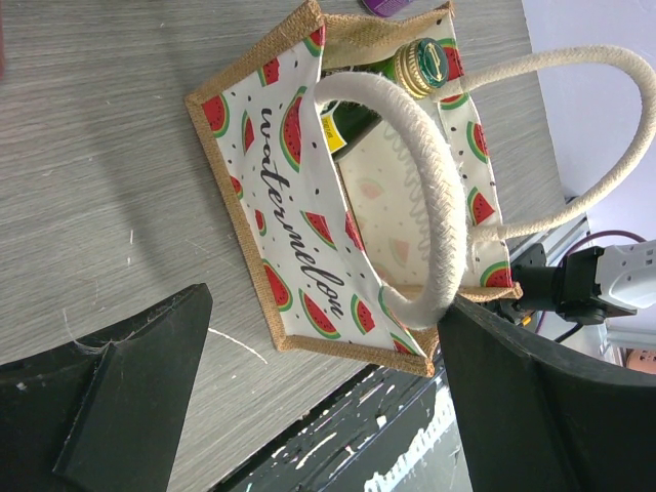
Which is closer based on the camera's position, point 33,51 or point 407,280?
point 33,51

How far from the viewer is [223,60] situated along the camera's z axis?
333 millimetres

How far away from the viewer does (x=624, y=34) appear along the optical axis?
612 millimetres

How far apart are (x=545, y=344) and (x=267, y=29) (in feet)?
1.185

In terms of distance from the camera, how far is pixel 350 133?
255mm

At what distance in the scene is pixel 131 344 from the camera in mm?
91

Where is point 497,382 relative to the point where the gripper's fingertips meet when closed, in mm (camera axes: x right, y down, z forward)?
(43, 15, -54)

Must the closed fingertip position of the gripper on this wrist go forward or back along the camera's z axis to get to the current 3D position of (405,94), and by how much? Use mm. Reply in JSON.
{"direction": "back", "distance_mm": 27}

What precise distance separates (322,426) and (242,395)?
0.301 feet

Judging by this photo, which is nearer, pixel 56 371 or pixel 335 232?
pixel 56 371

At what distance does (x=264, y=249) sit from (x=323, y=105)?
0.135 meters

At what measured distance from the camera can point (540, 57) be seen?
259mm

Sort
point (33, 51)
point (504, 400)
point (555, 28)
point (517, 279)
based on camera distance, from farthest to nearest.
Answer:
point (555, 28) → point (517, 279) → point (33, 51) → point (504, 400)

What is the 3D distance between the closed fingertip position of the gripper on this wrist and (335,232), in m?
0.082

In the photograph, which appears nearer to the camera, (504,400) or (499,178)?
(504,400)

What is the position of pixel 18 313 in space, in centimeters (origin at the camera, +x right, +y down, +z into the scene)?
(-18.9, 4.0, 24.2)

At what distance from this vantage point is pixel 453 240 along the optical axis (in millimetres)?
114

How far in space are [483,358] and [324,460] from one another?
0.319m

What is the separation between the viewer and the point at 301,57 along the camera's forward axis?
0.213m

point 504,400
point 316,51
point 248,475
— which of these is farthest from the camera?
point 248,475

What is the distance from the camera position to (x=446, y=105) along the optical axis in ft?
0.980

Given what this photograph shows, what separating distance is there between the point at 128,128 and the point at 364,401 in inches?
12.75

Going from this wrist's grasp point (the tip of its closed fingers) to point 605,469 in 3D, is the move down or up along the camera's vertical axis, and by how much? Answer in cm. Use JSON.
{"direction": "down", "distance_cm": 1.8}

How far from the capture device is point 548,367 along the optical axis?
0.249ft

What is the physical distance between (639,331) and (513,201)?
438 millimetres

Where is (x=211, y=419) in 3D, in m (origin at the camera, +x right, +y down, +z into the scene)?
(-0.090, 0.134, 0.311)

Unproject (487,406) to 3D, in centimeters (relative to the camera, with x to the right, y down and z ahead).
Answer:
(4.1, 4.0, 10.2)
